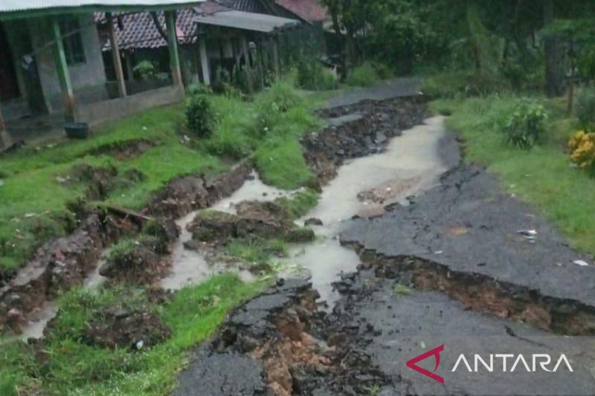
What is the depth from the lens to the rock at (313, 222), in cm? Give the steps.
Opposite edges: (303, 222), (322, 222)
Real span across the view ≈ 34.4 cm
Span in pixels = 322 − 303 = 19 px
Focal length ≈ 640 px
Distance from the camera = focal length × real span / span in pixels = 640 × 34.4 / 19 = 1158.7 cm
